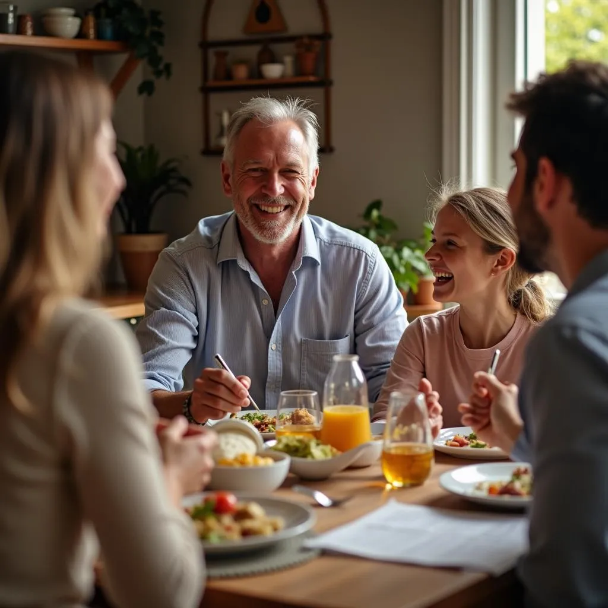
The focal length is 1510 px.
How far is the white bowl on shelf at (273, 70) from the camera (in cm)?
417.0
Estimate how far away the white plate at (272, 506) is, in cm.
213.6
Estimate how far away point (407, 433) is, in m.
2.318
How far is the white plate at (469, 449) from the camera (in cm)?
246.1
